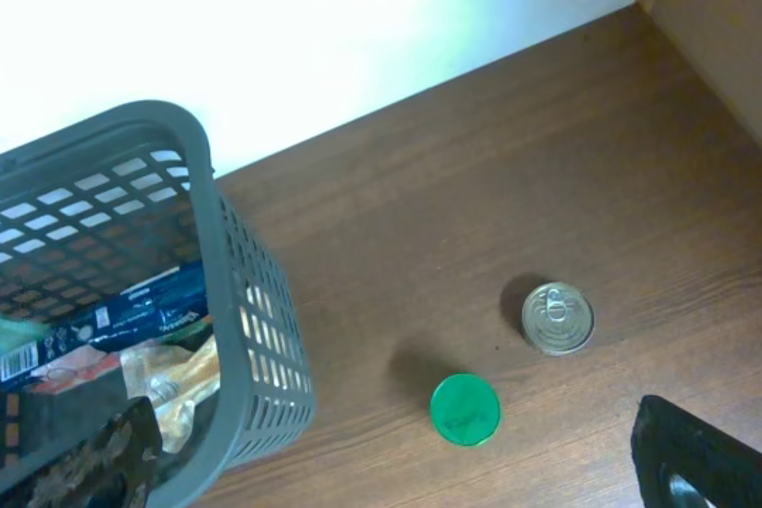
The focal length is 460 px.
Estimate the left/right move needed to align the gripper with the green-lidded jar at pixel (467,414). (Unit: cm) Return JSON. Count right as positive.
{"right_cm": 6.2}
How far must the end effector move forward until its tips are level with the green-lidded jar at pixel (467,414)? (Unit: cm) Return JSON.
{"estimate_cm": 25.3}
